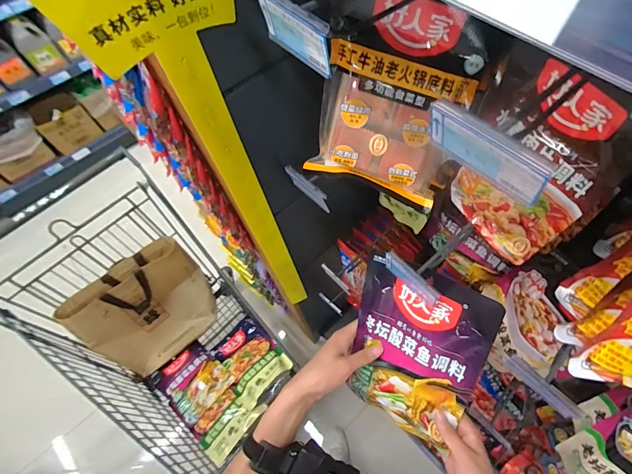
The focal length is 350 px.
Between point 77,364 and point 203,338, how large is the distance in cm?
37.9

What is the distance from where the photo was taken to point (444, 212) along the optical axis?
0.623 metres

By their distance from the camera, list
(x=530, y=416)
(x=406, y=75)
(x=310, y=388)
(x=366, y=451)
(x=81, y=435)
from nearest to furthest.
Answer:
(x=406, y=75)
(x=310, y=388)
(x=530, y=416)
(x=366, y=451)
(x=81, y=435)

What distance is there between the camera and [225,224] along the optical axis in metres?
0.767

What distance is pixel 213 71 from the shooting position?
0.445 meters

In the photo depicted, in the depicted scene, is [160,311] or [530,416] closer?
[530,416]

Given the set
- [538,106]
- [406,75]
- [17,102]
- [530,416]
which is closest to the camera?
[538,106]

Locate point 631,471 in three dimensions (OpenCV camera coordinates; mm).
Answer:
(442, 329, 451)

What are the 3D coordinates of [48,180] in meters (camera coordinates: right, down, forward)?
(-1.633, -0.347, 2.387)

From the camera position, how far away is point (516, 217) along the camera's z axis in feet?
1.319

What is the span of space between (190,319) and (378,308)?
3.268 feet

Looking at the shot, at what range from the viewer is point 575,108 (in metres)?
0.313

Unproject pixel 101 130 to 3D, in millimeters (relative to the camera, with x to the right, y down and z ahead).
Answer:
(-1312, -659, 2363)

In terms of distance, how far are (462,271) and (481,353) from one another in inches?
10.98

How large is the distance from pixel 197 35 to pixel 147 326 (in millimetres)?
1077

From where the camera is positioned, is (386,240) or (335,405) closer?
(386,240)

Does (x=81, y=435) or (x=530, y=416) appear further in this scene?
(x=81, y=435)

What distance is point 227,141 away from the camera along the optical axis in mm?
527

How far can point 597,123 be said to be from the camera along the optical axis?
0.991ft

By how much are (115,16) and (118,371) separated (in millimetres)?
1188

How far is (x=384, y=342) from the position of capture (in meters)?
0.500

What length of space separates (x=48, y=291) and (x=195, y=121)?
91.1cm

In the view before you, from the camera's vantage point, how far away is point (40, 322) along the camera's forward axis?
1109 mm
